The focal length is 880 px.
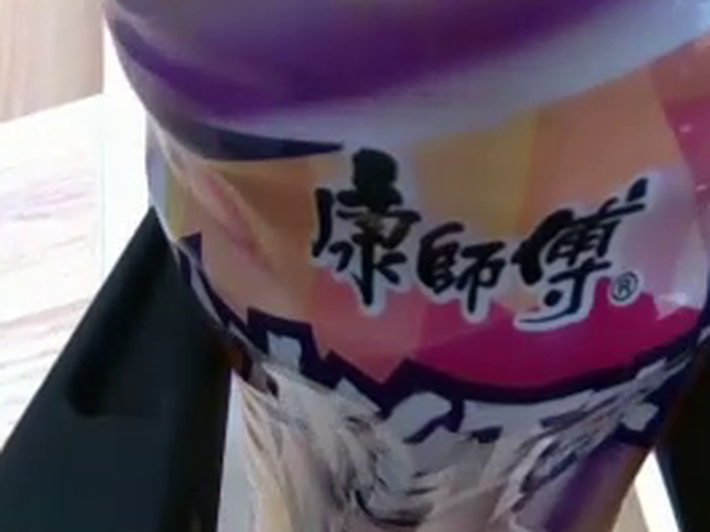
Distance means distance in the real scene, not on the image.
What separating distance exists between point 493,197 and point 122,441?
4.0 cm

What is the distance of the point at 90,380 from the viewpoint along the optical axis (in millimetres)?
88

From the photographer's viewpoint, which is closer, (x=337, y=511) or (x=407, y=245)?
(x=407, y=245)

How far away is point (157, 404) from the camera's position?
0.085 m

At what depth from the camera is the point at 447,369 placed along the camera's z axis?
0.076 m

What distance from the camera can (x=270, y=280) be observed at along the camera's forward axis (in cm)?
7.7

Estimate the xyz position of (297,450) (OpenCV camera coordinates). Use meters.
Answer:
(-0.006, 0.019, 0.092)

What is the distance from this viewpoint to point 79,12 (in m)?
1.068

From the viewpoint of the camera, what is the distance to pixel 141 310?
96 mm

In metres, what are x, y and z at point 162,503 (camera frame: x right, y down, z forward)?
(-0.016, 0.020, 0.075)

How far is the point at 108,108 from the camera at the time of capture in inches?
12.99

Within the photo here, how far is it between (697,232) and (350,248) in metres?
0.028

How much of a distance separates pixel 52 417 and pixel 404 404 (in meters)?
0.032

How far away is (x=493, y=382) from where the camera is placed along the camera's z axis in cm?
7.8

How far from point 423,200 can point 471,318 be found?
0.013m

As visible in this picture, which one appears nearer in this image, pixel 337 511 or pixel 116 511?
pixel 116 511

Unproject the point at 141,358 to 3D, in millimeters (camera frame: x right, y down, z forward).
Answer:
(-22, 9, 91)

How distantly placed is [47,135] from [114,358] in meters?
0.266

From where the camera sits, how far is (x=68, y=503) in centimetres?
7.5

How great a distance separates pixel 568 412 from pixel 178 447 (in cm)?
3.5
